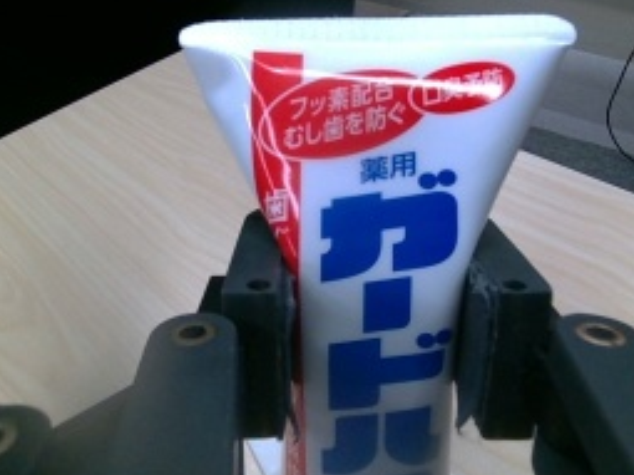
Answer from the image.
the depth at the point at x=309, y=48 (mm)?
71 mm from the camera.

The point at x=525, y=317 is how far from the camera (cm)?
Maybe 7.5 cm.

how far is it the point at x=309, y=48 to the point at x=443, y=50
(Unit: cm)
~1.8 cm

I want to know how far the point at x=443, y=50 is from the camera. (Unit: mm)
I'd say 71 mm.

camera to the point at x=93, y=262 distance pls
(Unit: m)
0.384 m from the camera.

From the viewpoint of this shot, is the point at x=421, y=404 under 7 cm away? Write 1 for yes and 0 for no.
0

